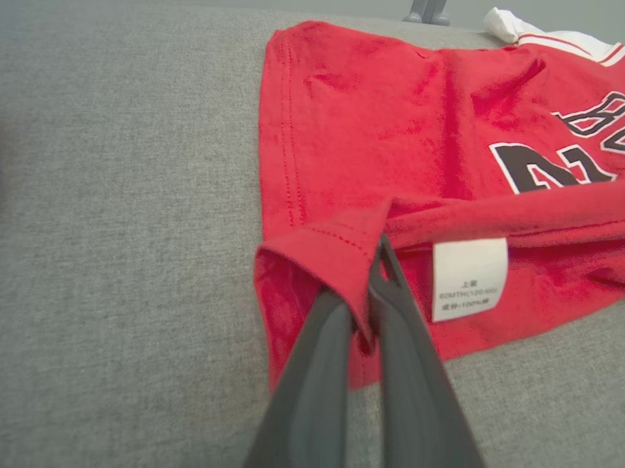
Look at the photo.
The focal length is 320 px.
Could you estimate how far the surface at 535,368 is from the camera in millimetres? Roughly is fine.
roughly 122 mm
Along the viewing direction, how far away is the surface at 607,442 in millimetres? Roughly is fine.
roughly 111 mm
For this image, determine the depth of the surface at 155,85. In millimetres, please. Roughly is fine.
roughly 186 mm
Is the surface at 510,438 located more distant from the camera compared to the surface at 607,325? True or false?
false
